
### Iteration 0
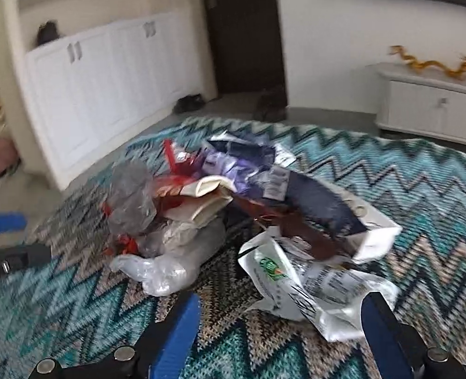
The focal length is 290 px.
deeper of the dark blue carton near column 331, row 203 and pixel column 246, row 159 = pixel column 246, row 159

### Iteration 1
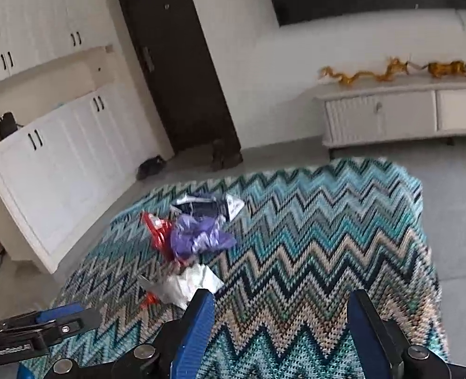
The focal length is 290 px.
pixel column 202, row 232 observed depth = 0.385 metres
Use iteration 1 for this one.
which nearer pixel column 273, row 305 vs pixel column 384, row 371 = pixel column 384, row 371
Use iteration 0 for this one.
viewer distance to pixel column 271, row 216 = 0.196 metres
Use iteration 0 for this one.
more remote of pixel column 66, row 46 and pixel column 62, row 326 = pixel column 66, row 46
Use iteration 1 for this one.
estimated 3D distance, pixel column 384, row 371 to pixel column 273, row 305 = 0.239 metres
